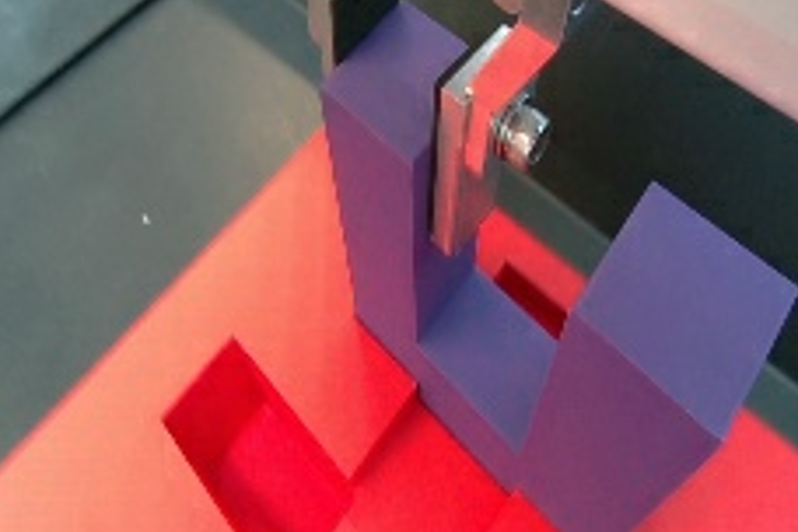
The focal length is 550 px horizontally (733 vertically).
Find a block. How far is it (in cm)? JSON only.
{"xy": [656, 365], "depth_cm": 9.8}
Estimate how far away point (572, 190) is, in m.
0.274
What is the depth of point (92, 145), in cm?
33.2
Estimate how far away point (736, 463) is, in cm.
16.7
